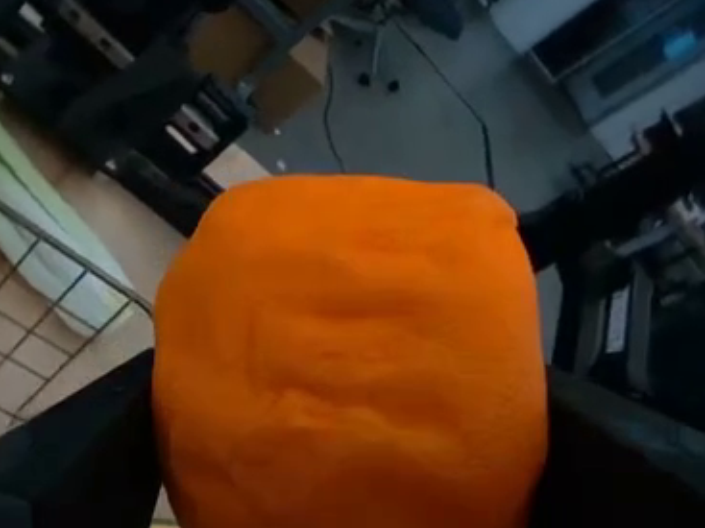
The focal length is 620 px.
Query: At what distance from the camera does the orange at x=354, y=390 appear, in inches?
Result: about 3 inches
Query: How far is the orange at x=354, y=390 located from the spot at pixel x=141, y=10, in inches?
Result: about 12 inches
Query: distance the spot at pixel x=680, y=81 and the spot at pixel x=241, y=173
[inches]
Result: about 212 inches
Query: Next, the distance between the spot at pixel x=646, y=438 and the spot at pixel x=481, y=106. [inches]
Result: about 191 inches
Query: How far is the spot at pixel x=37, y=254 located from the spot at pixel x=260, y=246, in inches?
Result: about 15 inches
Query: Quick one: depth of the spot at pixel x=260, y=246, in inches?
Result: about 4 inches
